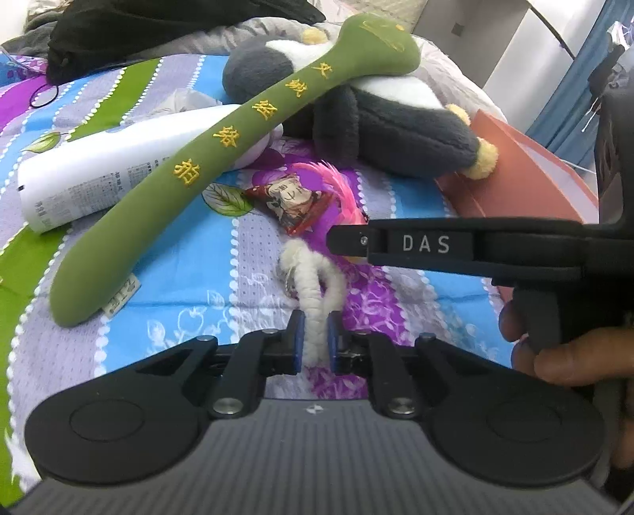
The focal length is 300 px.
Report the depth difference of the orange-red box seen at (515, 166) with respect to the surface at (236, 237). Give it in cm. Just the number.

4.8

What's the distance from my viewpoint to the patterned bedsheet seen at (190, 285)? Give it in cm. Just the number.

17.4

Give me the depth of the long green plush stick seen at (222, 158). Give it in cm. Just the number.

18.1

